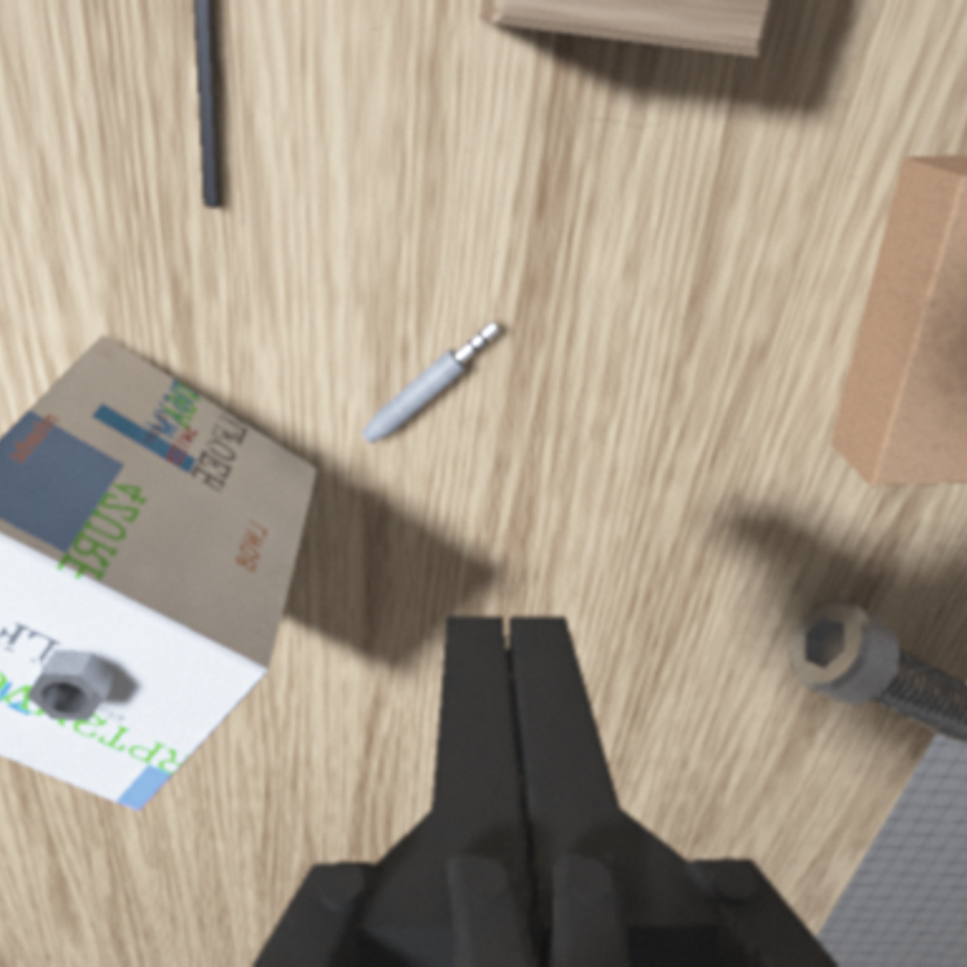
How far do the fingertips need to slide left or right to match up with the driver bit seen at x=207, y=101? Left by 62 mm
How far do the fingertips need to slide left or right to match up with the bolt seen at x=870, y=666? Right by 120 mm
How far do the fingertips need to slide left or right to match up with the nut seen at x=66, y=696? Left by 85 mm
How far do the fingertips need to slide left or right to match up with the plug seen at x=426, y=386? Left by 14 mm
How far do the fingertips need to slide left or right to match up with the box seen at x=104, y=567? Left by 75 mm
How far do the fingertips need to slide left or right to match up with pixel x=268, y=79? Left by 48 mm
